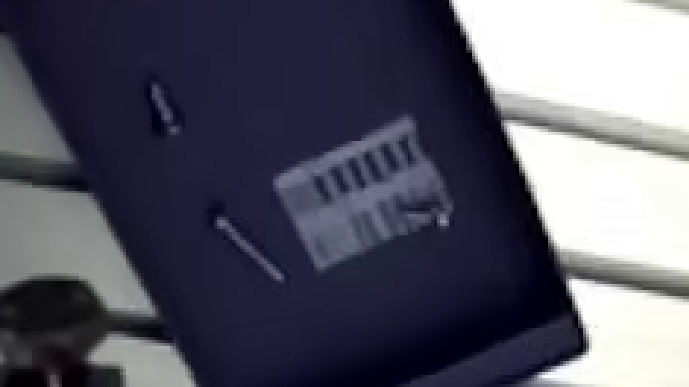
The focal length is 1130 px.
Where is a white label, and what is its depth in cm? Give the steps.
Position in the image: (365, 194)
Endpoints: (297, 229), (433, 167)
Span in the image = sqrt((433 - 297)**2 + (229 - 167)**2) = 149 px
Actual span ~ 5.0 cm
Distance from the camera = focal length * actual span / span in the image = 1130 * 5.0 / 149 = 37.9 cm
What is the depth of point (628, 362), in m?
0.40
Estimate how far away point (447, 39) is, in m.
0.35
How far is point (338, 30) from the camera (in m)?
0.35
